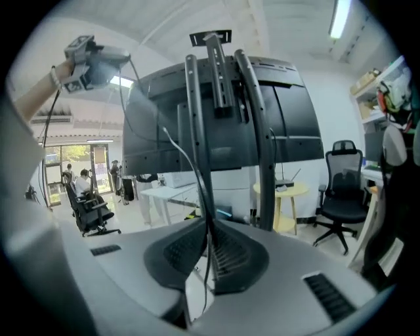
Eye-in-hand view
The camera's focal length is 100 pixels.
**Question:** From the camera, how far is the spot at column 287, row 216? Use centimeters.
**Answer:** about 97.5 cm

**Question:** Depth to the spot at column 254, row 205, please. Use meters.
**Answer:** about 1.280 m

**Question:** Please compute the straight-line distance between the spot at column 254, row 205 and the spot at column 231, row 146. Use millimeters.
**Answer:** about 1237 mm

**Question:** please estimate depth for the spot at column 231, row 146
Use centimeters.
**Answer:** about 38.1 cm

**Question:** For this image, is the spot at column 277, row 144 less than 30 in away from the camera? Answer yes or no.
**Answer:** yes

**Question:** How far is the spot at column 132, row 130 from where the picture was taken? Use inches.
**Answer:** about 18.8 in

